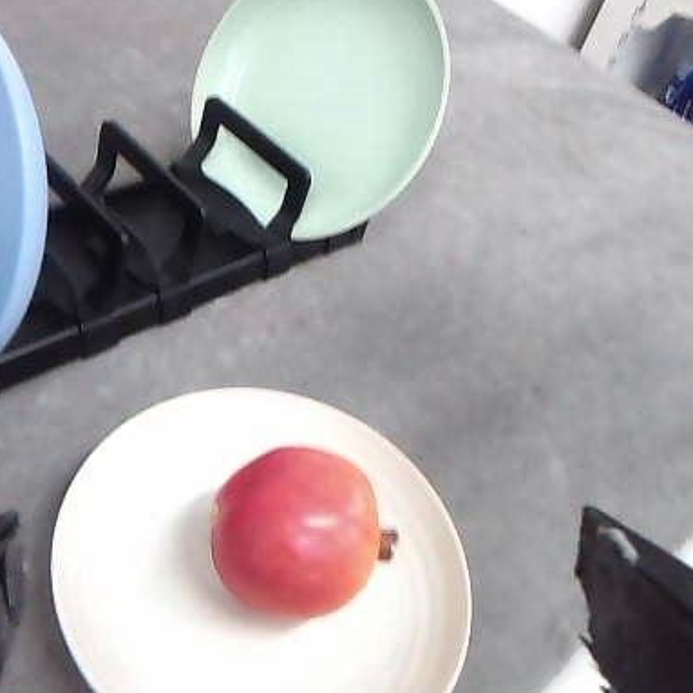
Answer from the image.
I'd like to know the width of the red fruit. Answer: The real-world width of the red fruit is close to 7.9 centimeters.
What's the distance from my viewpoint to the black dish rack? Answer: Seen from the camera, the black dish rack lies at a depth of 52.3 centimeters.
